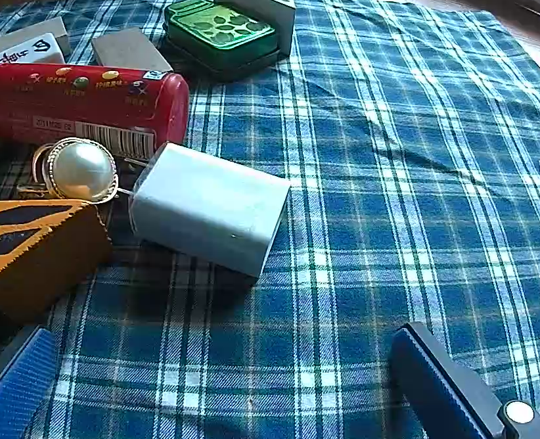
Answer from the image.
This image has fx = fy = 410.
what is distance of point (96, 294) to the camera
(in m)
0.117m.
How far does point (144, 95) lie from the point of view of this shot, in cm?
13.1cm.
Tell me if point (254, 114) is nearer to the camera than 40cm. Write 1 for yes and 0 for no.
1
